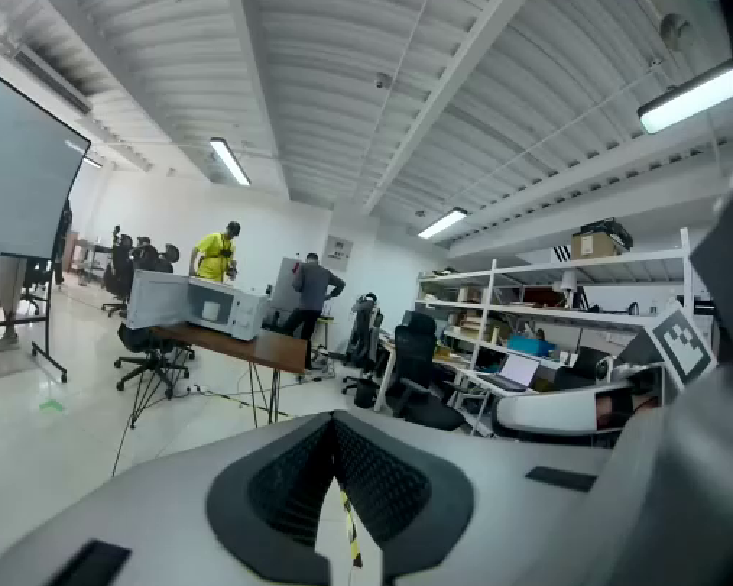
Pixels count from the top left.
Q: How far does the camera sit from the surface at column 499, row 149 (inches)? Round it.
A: 74 inches
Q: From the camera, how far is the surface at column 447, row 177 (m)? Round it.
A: 2.64 metres
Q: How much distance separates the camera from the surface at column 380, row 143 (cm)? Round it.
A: 230 centimetres
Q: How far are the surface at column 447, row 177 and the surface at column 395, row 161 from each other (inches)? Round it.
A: 31 inches
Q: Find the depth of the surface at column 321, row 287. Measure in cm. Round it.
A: 274 centimetres
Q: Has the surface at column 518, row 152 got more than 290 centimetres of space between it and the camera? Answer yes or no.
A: no
